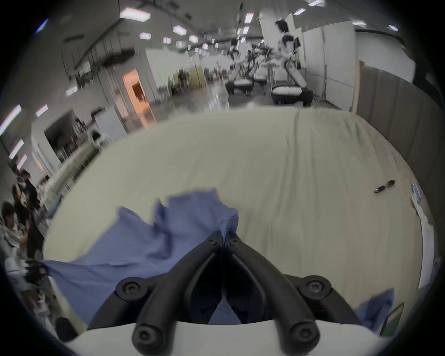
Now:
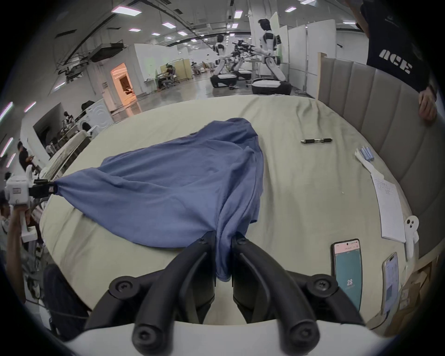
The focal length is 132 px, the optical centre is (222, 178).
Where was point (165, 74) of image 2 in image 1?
[178, 80]
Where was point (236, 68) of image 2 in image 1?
[251, 74]
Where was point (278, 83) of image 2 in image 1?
[300, 89]
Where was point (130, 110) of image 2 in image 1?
[144, 118]
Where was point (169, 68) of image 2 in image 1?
[182, 74]
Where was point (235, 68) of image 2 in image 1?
[250, 74]
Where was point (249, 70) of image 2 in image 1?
[264, 76]
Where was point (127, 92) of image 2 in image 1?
[140, 99]
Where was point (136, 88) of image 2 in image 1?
[148, 96]
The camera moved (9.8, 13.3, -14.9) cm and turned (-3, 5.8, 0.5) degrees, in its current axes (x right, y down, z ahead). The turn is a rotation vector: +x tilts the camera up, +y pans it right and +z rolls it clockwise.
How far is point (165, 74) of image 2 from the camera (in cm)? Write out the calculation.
In image 1: (178, 80)
Lens distortion: too large to triangulate
Depth ~ 483.4 cm
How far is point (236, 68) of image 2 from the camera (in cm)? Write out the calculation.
In image 1: (251, 74)
Lens distortion: too large to triangulate
Depth ~ 352.8 cm
